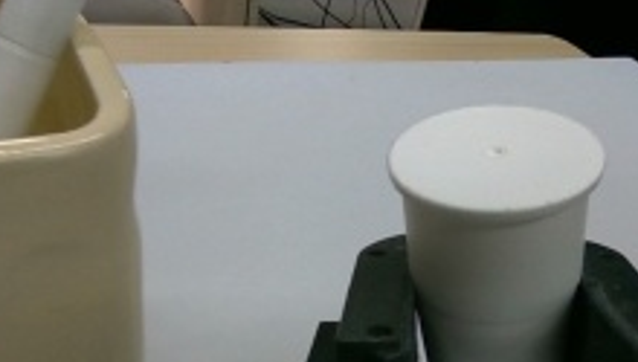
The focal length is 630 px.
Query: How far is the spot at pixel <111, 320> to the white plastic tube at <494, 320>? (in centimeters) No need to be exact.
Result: Approx. 10 cm.
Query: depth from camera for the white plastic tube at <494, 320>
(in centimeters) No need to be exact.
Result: Approx. 8 cm.
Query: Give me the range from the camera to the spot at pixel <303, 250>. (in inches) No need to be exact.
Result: Approx. 11 in.
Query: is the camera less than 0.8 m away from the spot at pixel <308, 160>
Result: Yes.
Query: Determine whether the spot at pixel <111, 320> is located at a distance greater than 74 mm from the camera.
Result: Yes.
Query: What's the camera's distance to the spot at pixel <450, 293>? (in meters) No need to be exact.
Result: Approx. 0.08 m.
